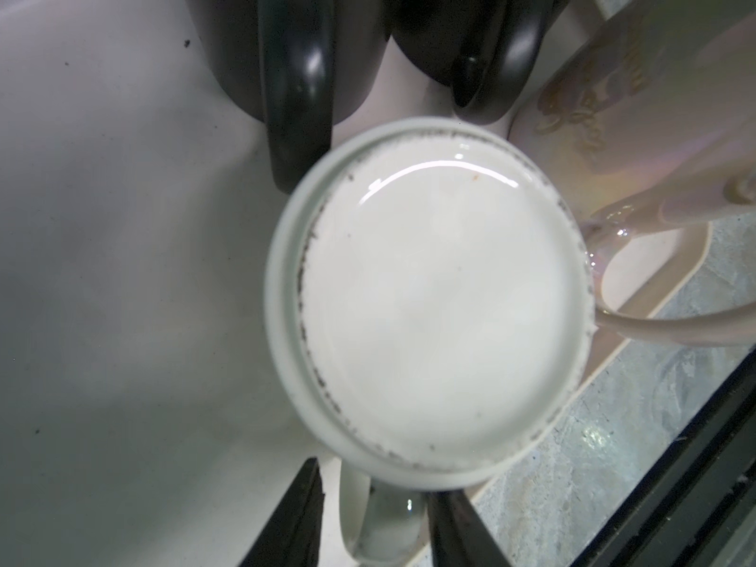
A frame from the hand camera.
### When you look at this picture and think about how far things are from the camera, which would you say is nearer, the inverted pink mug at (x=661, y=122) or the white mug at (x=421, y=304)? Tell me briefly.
The white mug is closer.

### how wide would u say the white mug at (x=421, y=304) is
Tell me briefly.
Just about 7.6 centimetres.

